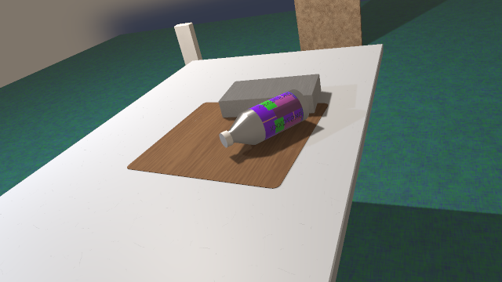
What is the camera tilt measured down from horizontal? about 29°
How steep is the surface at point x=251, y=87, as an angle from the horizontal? about 0°
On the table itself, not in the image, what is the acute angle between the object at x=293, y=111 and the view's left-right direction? about 32°
